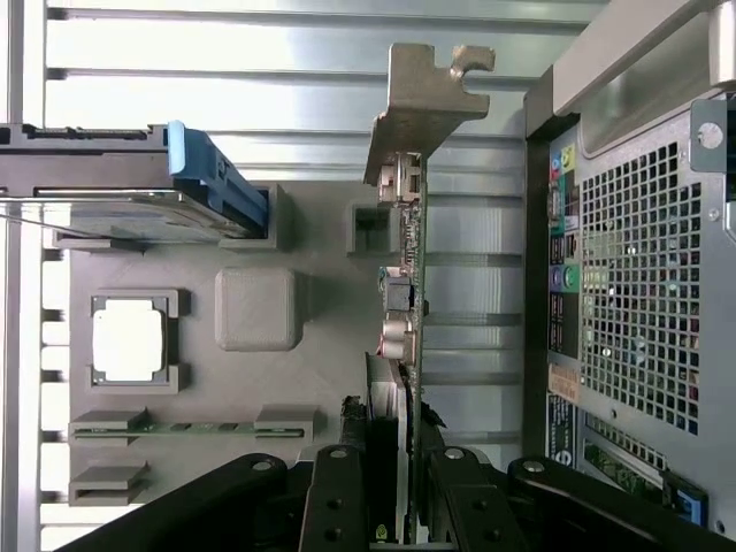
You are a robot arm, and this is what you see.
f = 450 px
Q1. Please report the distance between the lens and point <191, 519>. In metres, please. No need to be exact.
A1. Somewhere near 0.08 metres.

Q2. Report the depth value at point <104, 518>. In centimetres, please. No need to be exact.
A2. 30 centimetres.

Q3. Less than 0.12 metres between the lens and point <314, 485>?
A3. yep

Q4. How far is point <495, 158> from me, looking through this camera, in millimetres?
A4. Somewhere near 305 millimetres.

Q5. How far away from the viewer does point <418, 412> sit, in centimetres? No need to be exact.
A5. Close to 13 centimetres.

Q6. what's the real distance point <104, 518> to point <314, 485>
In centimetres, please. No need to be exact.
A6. roughly 29 centimetres

